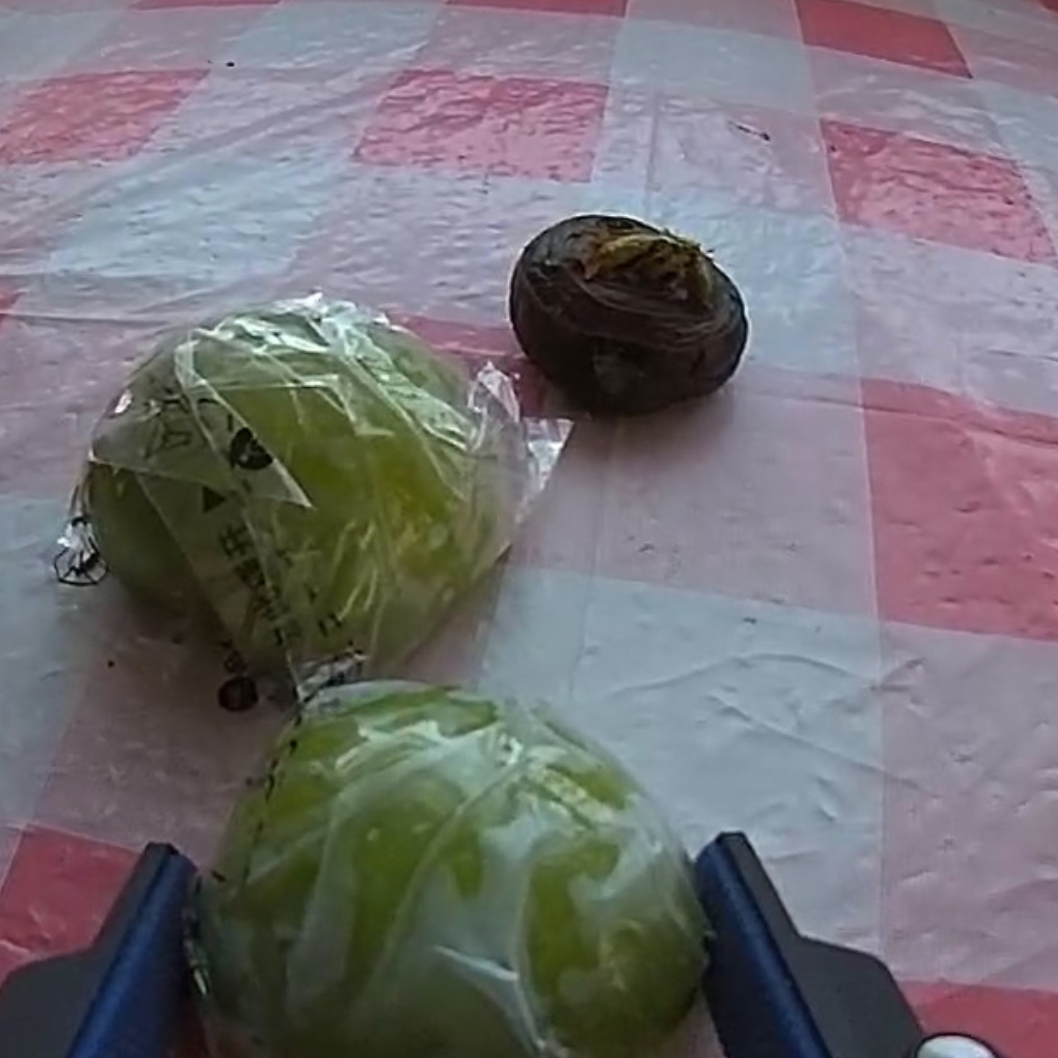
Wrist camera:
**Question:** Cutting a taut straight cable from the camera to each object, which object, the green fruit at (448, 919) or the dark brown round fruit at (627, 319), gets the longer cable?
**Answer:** the dark brown round fruit

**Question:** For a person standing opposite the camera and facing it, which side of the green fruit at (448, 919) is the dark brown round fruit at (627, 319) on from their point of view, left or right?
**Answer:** left

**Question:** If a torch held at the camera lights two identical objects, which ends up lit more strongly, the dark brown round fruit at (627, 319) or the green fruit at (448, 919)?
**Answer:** the green fruit

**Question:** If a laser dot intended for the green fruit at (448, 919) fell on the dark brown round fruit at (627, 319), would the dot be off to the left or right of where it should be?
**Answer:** right

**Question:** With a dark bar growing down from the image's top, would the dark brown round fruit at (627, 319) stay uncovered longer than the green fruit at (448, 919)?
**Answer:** no

